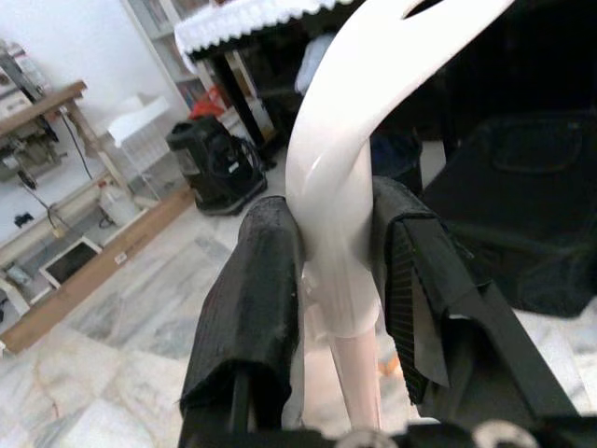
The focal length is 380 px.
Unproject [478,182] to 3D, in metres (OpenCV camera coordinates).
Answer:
(0.407, -0.085, 0.858)

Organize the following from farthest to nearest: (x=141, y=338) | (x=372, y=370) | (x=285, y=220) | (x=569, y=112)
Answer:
1. (x=141, y=338)
2. (x=569, y=112)
3. (x=372, y=370)
4. (x=285, y=220)

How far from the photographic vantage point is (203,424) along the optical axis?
0.07 metres

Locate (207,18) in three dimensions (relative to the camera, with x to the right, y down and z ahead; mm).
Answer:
(-319, -691, 1287)

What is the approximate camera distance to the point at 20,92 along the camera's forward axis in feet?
4.61

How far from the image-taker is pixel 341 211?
0.260 ft

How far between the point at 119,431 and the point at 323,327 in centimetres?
110.4

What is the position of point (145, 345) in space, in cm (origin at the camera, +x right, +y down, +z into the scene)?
(-48.0, 38.9, 115.9)

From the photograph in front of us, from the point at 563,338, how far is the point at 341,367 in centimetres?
85.7

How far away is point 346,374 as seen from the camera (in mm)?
131

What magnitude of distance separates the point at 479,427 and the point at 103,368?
4.334 feet

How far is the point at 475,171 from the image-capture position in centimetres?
88.3

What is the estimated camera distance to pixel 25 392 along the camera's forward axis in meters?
1.20

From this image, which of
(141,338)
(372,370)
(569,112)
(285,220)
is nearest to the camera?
(285,220)

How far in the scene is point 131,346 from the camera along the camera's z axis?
1.18 meters

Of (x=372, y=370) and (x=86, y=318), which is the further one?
(x=86, y=318)

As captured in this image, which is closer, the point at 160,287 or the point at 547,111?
the point at 547,111

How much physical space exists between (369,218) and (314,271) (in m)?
0.02

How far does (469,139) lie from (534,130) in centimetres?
14.5

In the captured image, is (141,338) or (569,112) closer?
(569,112)

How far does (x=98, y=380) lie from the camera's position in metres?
1.12

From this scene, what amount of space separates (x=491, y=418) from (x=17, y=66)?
5.925 feet

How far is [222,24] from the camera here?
127.0 cm
